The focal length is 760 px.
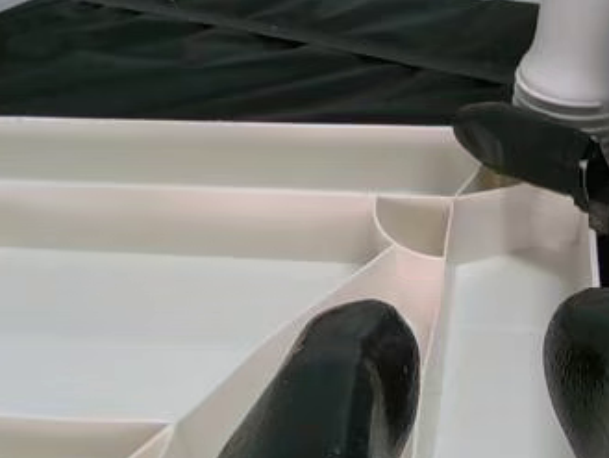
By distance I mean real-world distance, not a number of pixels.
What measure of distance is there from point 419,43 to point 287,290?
23.7 cm

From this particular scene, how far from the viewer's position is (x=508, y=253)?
0.267m

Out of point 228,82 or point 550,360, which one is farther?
point 228,82

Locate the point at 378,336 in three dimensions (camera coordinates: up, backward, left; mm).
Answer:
(-12, -82, -8)

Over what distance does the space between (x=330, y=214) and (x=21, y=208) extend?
0.400ft

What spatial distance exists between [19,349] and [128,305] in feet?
0.122

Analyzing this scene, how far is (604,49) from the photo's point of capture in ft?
0.855

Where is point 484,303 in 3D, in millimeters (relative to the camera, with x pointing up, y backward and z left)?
(-26, -249, -62)

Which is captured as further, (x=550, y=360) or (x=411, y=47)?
(x=411, y=47)

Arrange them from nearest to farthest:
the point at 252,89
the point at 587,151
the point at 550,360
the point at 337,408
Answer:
the point at 337,408 → the point at 550,360 → the point at 587,151 → the point at 252,89

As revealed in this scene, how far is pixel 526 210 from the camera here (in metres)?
0.264

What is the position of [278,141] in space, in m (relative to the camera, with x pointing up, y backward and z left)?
(0.034, -0.297, 0.010)

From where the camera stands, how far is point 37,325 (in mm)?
266

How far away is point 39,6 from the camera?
53.9cm

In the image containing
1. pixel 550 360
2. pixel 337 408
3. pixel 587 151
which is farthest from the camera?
pixel 587 151

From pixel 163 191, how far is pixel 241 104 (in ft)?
0.477

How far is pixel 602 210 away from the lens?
9.16 inches

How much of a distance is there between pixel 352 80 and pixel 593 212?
212mm

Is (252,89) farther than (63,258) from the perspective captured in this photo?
Yes

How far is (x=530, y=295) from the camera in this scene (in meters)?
0.248

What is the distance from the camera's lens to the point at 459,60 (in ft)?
1.376

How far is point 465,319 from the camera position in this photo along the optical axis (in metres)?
0.244

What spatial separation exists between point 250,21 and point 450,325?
32.6 cm
